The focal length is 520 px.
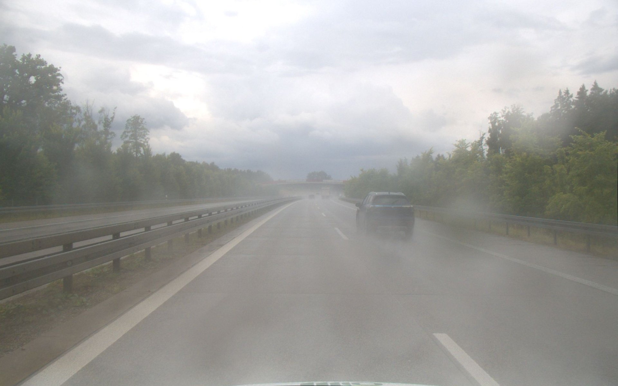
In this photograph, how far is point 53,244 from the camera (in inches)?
266

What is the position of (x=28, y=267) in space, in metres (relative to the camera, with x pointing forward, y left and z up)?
(5.95, 3.27, -0.84)

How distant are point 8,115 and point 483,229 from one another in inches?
1201

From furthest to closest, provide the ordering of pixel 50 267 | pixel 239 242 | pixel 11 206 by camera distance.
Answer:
pixel 11 206, pixel 239 242, pixel 50 267

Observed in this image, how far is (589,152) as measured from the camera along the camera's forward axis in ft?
65.9

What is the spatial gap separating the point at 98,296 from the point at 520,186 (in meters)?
24.1

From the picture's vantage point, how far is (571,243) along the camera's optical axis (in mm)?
18375

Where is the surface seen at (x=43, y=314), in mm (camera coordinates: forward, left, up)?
(6732, 3507, -1533)

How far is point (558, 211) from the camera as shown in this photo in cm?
2275

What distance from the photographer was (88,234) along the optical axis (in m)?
7.09

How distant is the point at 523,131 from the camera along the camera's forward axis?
92.0 ft

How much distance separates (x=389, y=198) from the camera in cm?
1656

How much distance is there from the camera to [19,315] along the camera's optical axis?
21.6 ft

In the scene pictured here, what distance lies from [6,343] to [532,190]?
26526 millimetres

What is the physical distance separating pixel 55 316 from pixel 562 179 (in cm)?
2152

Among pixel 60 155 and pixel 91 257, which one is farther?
pixel 60 155

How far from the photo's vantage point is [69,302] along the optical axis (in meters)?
6.88

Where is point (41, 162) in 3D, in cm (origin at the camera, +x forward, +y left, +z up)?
(3762, 1974, 188)

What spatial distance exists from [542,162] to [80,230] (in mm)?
23665

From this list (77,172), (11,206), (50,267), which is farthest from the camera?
(77,172)

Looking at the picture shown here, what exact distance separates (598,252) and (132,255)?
1258cm

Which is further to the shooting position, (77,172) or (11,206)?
(77,172)

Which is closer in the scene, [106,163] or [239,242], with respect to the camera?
[239,242]
